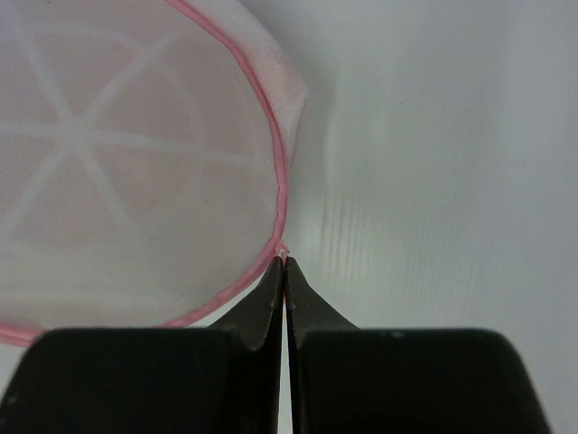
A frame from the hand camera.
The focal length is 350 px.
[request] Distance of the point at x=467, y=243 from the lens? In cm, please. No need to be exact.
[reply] Estimated at 23 cm.
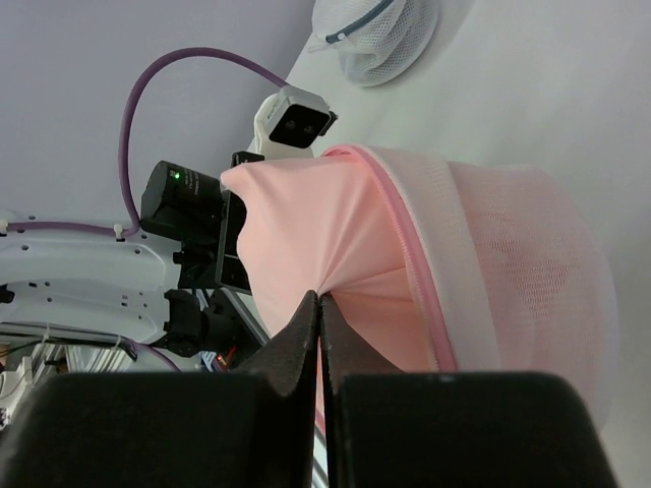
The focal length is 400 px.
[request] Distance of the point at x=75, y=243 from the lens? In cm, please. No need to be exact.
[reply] Estimated at 39 cm.
